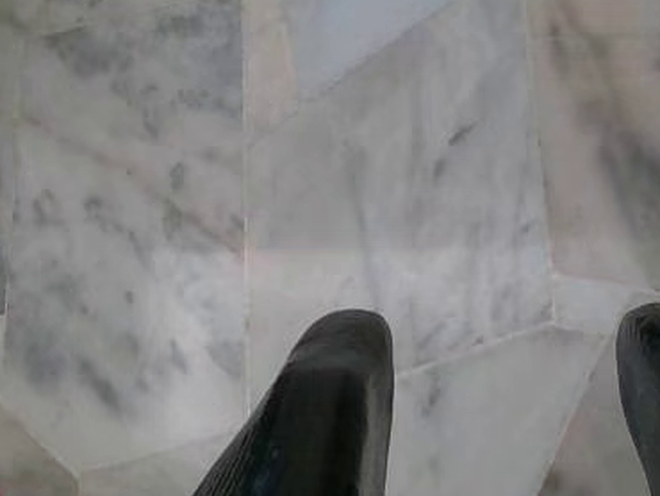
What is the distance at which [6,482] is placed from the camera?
87.9 cm

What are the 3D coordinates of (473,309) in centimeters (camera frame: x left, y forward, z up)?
(-14.2, 70.6, -6.1)

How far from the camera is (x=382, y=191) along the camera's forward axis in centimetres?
77.2

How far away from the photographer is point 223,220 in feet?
2.745

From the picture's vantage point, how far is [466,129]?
29.64 inches

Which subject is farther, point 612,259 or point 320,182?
point 320,182

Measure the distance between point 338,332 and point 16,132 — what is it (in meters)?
0.991

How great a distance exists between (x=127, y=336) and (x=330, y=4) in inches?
17.55

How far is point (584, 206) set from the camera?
27.13 inches

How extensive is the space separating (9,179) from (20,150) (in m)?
0.039

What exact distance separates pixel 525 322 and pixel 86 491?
525 millimetres

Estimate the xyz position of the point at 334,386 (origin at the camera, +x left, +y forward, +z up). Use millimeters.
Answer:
(0, 70, -13)

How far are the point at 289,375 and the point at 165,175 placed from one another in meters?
0.833

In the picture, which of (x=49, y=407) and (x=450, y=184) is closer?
(x=450, y=184)

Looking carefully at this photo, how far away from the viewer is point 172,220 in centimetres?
86.2

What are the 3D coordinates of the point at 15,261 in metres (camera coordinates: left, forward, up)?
(0.384, 0.937, -0.018)

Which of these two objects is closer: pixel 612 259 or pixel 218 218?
pixel 612 259

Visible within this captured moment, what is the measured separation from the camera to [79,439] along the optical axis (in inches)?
33.45

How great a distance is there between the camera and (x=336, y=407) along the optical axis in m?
0.067

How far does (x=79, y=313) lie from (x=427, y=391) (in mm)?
432

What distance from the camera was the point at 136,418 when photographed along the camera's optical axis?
82.5 cm
